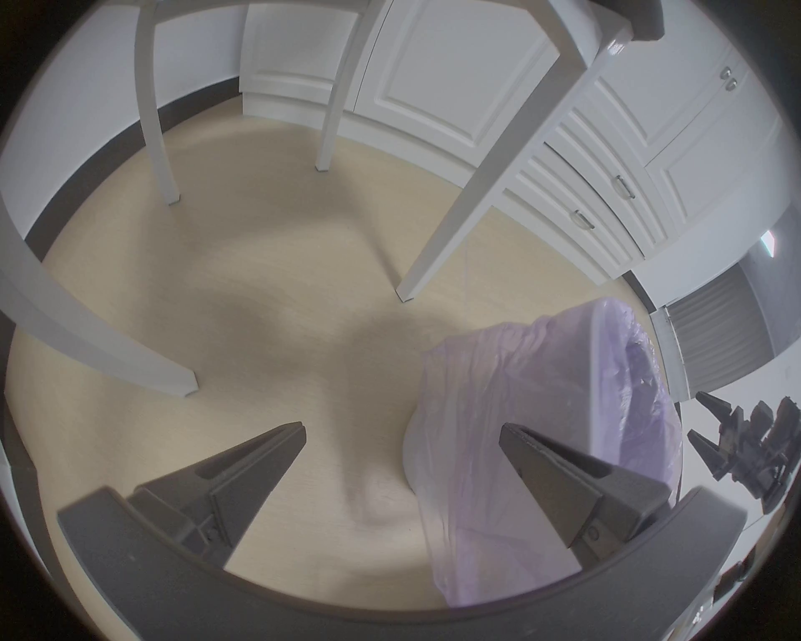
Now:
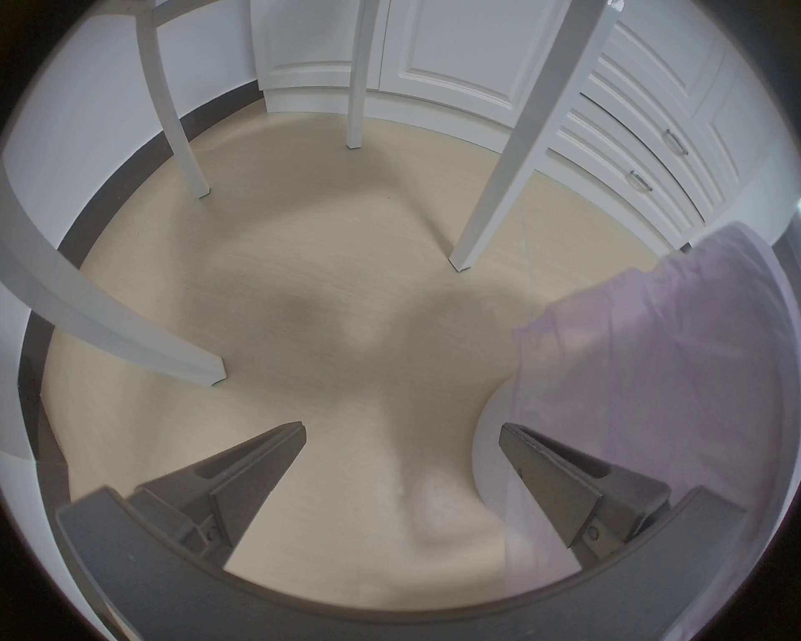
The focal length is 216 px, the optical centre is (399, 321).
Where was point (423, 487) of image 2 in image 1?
[368, 481]
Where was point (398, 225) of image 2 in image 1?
[354, 256]
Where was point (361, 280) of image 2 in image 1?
[318, 307]
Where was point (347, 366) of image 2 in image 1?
[304, 381]
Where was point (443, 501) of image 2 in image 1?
[384, 493]
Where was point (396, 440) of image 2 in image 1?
[345, 442]
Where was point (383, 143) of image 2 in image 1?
[350, 167]
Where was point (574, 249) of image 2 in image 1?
[510, 281]
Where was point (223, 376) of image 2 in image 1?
[195, 388]
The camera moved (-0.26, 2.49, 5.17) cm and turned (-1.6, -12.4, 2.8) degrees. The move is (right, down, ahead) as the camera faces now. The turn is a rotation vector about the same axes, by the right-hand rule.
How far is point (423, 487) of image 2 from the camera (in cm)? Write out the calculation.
In image 1: (368, 481)
Lens distortion: too large to triangulate
Depth ~ 18.0 cm
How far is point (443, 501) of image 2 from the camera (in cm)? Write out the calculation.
In image 1: (384, 493)
Lens distortion: too large to triangulate
Depth ~ 17.6 cm
